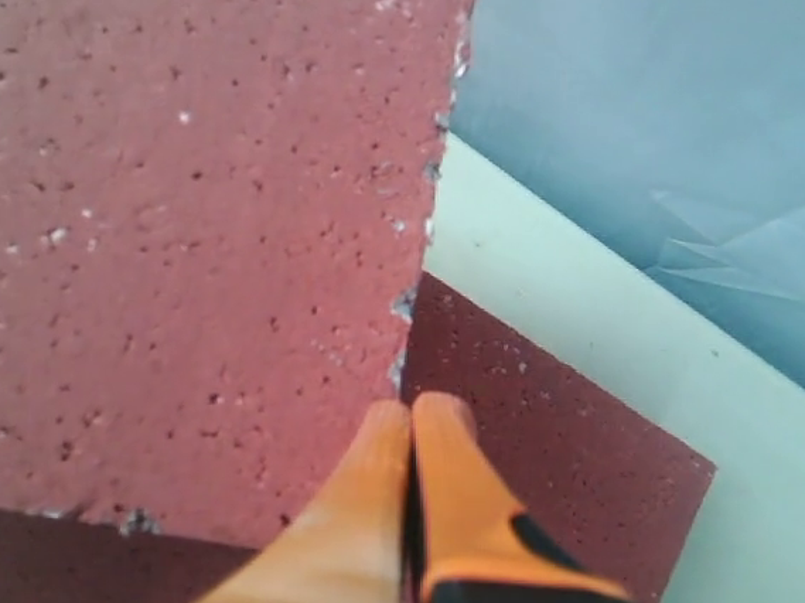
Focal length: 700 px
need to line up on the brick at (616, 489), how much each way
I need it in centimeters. 7.5 right, 9.5 down
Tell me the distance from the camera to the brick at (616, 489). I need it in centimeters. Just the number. 25.8
